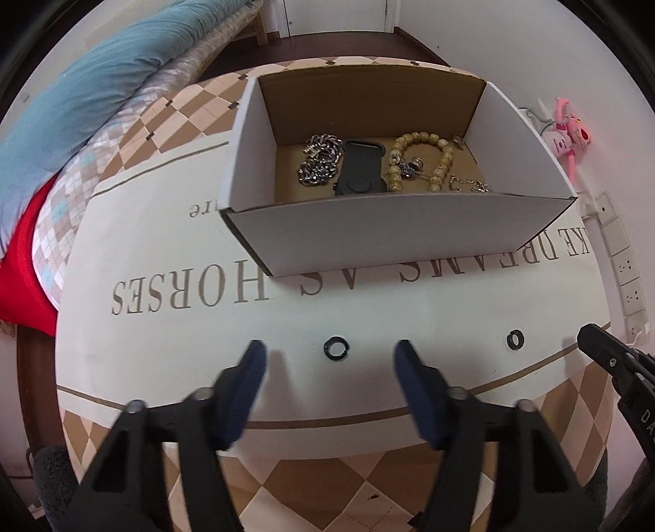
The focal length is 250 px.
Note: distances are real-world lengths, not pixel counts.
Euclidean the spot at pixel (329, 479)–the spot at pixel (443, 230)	14.8 cm
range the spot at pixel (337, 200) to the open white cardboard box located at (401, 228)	3.8 cm
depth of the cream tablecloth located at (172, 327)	14.1 cm
